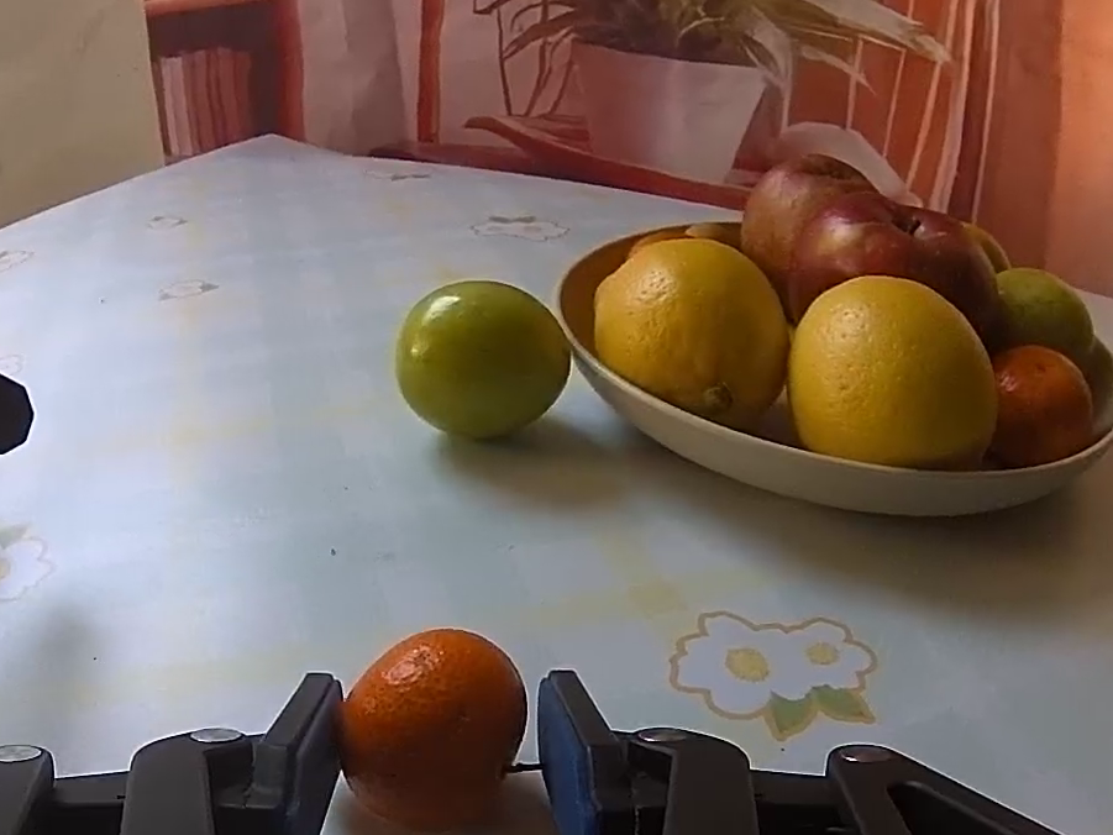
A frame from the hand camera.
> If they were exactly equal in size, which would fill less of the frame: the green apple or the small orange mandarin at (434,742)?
the green apple
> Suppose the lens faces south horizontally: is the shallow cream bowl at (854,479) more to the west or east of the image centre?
west
